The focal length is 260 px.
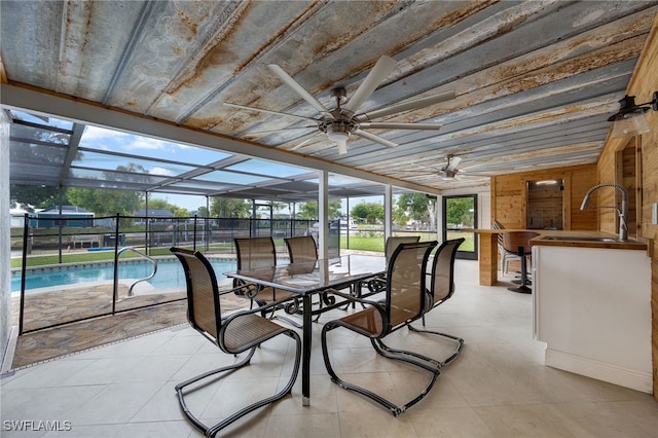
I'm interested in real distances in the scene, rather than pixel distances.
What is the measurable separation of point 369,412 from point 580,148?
4894 mm

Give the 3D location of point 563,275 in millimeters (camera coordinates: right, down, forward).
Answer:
(1854, 442, 2059)

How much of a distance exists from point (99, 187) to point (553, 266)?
30.1ft

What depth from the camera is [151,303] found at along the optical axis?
3615mm

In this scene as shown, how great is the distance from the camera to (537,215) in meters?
6.10

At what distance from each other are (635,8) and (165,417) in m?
3.45

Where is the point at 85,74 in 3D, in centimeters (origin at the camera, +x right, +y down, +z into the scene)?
(-179, -106, 192)

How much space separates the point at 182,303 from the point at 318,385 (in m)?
2.69

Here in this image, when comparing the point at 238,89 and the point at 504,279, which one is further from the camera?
the point at 504,279

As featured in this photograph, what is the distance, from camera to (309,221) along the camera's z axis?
267 inches

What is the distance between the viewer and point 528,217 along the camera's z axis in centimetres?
597

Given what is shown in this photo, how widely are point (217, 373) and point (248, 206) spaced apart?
8928mm

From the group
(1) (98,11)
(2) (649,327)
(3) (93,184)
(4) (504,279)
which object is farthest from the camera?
(3) (93,184)

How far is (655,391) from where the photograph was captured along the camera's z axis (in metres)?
1.68

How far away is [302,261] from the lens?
328cm

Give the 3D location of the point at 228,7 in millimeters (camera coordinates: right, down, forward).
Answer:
(-523, -1103, 1361)

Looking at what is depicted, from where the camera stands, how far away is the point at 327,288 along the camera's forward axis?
6.30 feet

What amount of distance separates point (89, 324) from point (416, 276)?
3527 millimetres

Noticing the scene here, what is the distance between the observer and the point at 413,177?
6258 millimetres

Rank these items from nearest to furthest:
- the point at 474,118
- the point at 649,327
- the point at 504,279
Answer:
the point at 649,327
the point at 474,118
the point at 504,279

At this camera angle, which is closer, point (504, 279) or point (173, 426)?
point (173, 426)

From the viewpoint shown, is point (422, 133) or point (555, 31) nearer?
point (555, 31)

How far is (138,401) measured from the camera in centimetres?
169
